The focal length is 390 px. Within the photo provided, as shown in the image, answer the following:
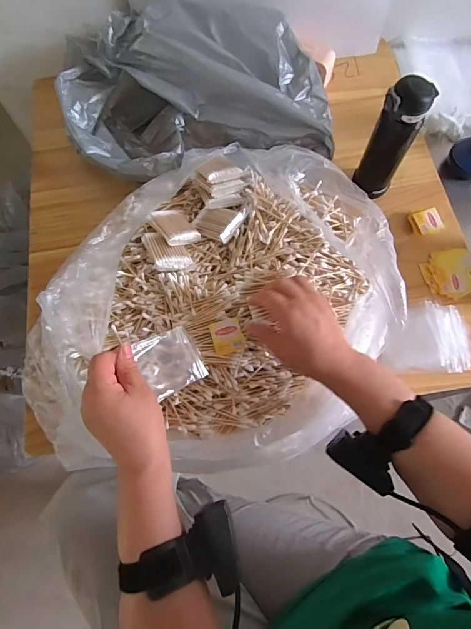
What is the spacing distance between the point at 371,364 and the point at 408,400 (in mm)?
50

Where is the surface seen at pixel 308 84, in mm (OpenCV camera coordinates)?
(129, -404, 684)

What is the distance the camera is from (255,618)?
0.464 meters

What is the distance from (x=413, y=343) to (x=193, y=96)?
1.833ft

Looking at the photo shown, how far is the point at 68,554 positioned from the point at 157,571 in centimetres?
19.7

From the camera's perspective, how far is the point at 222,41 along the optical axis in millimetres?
676

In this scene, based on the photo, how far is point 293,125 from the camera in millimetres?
662

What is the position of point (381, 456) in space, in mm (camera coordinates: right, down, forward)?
(147, 143, 391)

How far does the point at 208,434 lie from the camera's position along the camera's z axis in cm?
48.0

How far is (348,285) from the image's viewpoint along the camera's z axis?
0.569 meters

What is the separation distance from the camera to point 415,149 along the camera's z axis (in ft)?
2.574

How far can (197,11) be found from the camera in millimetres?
674

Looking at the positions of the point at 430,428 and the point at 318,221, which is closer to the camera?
the point at 430,428

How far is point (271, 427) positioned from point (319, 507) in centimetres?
71.9

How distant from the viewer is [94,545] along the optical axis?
0.459 m

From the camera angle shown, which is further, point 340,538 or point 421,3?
point 421,3

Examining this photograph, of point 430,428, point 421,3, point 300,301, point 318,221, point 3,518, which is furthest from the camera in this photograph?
point 3,518

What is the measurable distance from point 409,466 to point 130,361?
0.967 ft

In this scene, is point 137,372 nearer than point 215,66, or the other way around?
point 137,372

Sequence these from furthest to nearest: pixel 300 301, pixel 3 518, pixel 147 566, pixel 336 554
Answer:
pixel 3 518 → pixel 336 554 → pixel 300 301 → pixel 147 566

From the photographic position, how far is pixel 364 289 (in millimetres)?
570

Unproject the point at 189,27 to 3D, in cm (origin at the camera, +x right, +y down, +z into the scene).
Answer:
(-7.6, -47.5, 64.4)

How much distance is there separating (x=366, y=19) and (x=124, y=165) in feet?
1.902
